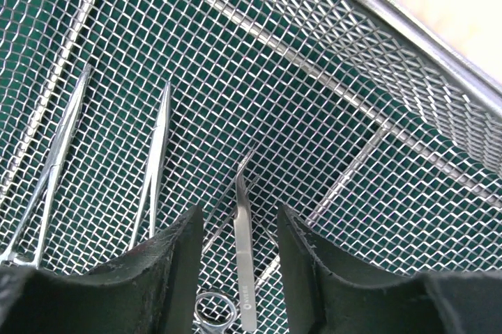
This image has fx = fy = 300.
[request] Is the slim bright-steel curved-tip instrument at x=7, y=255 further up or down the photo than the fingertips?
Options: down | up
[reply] down
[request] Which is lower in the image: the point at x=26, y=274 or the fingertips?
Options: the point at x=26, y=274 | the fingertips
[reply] the point at x=26, y=274
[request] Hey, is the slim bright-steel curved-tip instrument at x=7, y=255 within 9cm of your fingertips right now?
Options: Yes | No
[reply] No
